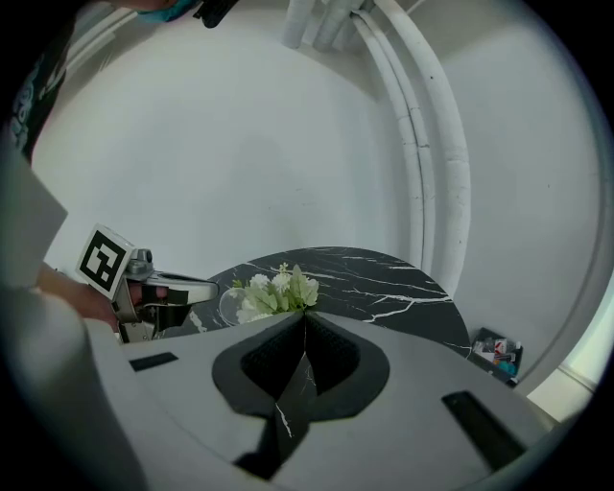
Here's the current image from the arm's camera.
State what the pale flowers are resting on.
The flowers are on the dark table with white veins.
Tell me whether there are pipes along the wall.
Yes, there are white pipes along the wall.
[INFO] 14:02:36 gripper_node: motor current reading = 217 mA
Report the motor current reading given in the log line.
217 mA
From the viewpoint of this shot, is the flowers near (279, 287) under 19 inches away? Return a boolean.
True
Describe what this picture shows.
A fisheye view from a gripper shows a dark, white-veined table with pale flowers on it, a second gripper device with a black-and-white marker held by a hand on the left, and white pipes along a white wall.
